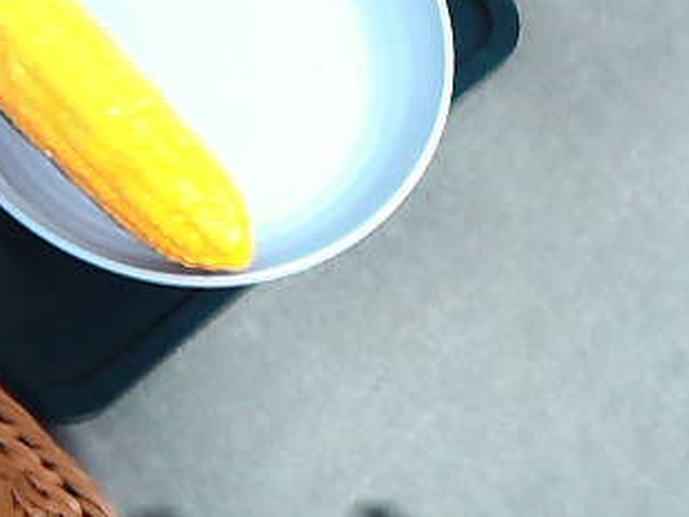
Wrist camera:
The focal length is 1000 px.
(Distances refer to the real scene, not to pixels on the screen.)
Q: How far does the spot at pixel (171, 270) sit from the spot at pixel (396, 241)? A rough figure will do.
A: 10 cm
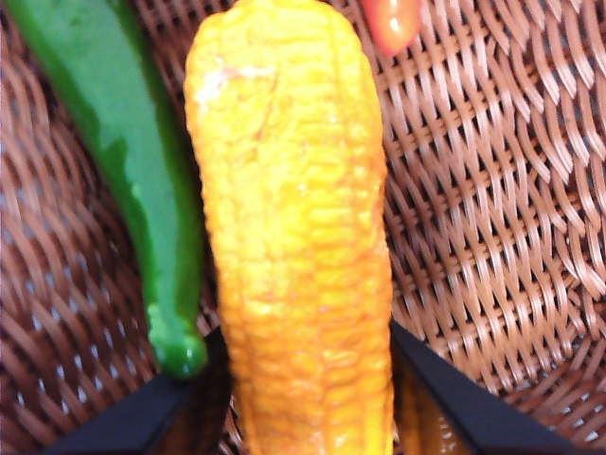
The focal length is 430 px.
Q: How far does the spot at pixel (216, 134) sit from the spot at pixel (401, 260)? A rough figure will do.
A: 8 cm
